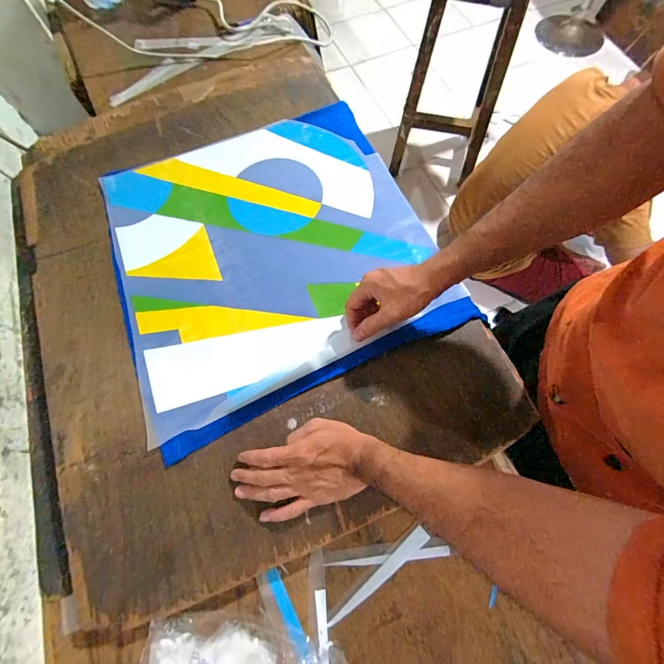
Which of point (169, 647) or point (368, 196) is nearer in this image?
point (169, 647)

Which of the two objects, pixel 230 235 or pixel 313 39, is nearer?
pixel 230 235

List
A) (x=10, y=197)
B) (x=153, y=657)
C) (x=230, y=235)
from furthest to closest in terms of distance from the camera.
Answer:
(x=10, y=197), (x=230, y=235), (x=153, y=657)

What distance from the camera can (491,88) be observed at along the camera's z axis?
124.0 centimetres

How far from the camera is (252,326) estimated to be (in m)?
0.501

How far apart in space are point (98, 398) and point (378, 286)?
1.378 ft

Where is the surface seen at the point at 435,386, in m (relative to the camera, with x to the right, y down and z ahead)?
(0.142, 0.074, 0.466)

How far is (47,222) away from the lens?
1.912 ft

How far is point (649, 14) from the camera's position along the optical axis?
5.606ft

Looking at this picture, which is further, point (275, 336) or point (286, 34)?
point (286, 34)

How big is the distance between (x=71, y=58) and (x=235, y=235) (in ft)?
2.084

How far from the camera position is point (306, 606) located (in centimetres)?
40.5

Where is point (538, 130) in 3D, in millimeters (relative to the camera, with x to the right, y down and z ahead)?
(647, -632, 1063)

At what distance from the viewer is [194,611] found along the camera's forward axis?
408mm

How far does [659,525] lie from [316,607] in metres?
0.366

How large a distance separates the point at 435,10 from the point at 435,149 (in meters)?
0.668

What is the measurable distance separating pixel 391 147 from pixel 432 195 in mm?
447

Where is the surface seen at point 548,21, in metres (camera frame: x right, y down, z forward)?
(1.264, -1.812, 1.983)

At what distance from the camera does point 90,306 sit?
1.748ft

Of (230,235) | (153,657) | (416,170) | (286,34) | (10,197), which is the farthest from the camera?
(416,170)

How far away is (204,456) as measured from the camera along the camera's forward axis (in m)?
0.443

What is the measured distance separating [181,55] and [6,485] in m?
0.838

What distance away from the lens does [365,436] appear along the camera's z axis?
40.4cm
